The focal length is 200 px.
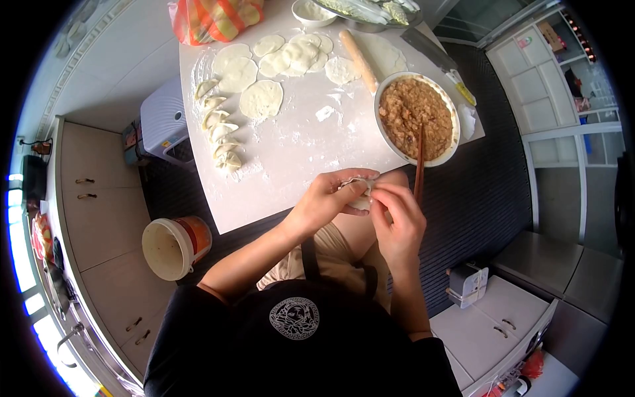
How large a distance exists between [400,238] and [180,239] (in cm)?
88.3

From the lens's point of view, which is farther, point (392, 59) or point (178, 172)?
point (178, 172)

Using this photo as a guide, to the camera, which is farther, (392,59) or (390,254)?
(392,59)

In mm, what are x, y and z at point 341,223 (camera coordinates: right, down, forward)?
(47, 50, 467)

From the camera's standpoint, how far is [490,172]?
1193 millimetres

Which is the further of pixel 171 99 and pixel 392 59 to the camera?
pixel 171 99

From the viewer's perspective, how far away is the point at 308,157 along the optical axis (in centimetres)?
43.2

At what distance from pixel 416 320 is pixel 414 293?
0.064m

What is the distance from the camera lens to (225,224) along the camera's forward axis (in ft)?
1.415

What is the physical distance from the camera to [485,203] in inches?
45.85

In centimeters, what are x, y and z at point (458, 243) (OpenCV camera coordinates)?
(92.5, 27.5, 112.4)

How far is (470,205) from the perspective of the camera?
1.148 meters

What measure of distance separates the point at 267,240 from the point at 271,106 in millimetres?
310

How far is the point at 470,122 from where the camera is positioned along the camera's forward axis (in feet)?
1.358

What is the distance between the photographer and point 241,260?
0.278 metres

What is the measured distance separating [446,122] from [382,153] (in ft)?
0.590

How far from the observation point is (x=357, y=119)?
0.433 meters

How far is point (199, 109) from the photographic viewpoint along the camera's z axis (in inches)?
15.95

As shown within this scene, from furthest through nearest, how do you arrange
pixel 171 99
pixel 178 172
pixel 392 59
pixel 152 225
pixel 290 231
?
1. pixel 178 172
2. pixel 152 225
3. pixel 171 99
4. pixel 392 59
5. pixel 290 231

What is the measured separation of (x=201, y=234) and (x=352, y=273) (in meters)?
0.868

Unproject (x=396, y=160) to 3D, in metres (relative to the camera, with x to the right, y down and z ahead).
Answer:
(0.176, -0.097, 0.446)

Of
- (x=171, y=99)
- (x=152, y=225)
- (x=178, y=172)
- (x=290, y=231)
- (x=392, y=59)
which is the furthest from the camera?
(x=178, y=172)

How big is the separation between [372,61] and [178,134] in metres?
0.732
